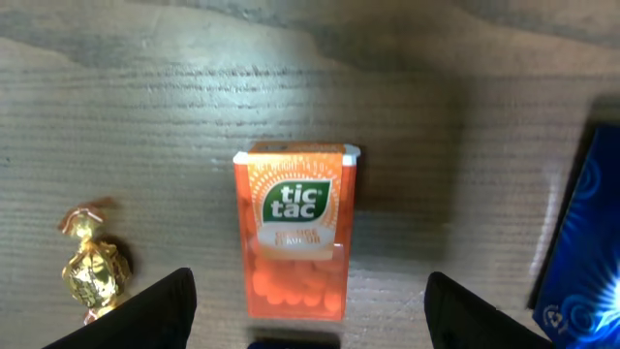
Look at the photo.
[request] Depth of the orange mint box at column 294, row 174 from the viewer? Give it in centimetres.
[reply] From the lens, the orange mint box at column 294, row 174 is about 9.7 cm away.
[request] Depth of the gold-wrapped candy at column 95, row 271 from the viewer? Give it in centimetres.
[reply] From the lens, the gold-wrapped candy at column 95, row 271 is about 11.8 cm away.
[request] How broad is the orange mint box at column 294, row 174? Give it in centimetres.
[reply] A gripper closing on the orange mint box at column 294, row 174 needs an opening of about 3.7 cm.
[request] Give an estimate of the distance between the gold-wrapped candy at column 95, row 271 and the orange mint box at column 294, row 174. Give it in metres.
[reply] The real-world distance between the gold-wrapped candy at column 95, row 271 and the orange mint box at column 294, row 174 is approximately 0.087 m.
